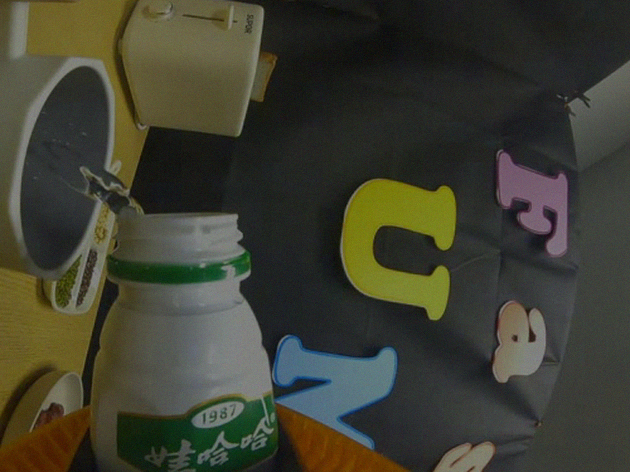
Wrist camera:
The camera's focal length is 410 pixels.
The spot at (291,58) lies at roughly 803 mm from the camera.
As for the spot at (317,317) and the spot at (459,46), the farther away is the spot at (459,46).
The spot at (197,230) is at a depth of 92 mm.
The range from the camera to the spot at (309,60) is 814 mm.
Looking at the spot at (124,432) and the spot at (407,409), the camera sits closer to the spot at (124,432).
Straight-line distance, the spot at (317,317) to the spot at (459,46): 821 mm.
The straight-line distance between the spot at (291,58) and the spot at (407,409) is 868 mm.
